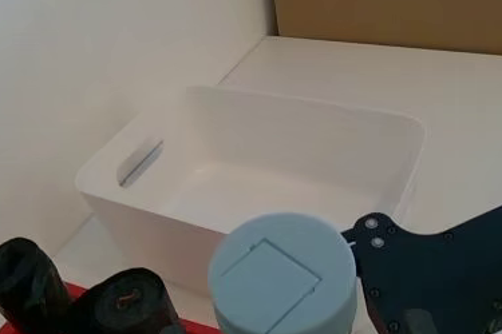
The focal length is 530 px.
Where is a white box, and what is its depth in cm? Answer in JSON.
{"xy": [220, 156], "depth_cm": 64.6}
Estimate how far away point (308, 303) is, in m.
0.164
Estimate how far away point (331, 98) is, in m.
0.759
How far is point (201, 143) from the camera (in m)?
0.639
